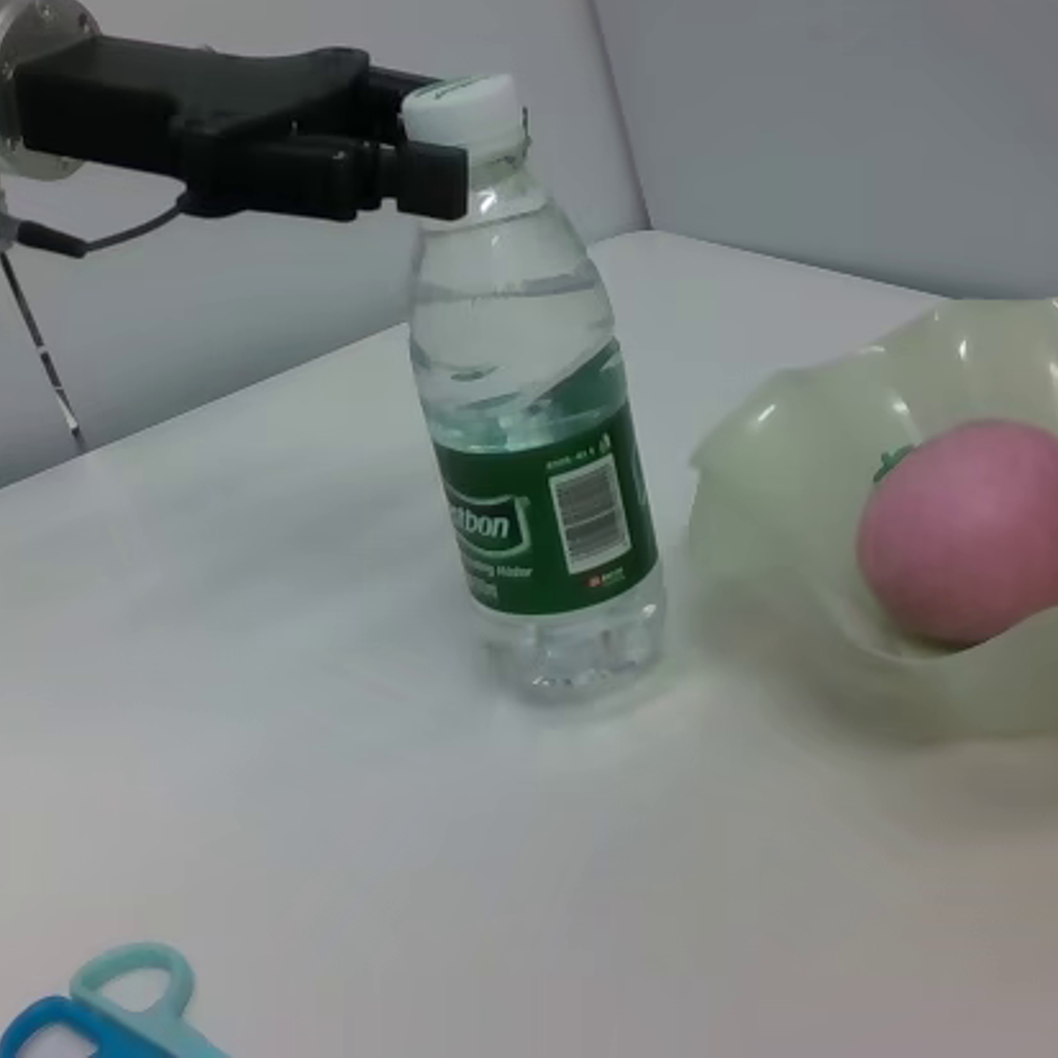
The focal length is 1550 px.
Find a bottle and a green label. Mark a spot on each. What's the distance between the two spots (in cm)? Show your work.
Bottle: pixel (518, 365), depth ≈ 43.9 cm
Green label: pixel (552, 521), depth ≈ 45.1 cm
Difference in the image plane ≈ 4.6 cm
Depth difference = 45.1 - 43.9 = 1.2 cm
Straight-line distance = sqrt(difference in the image plane^2 + depth difference^2) = sqrt(4.6^2 + 1.2^2) = 4.8 cm
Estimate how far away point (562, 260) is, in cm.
44.1
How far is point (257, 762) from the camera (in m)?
0.497
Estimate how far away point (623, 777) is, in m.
0.438
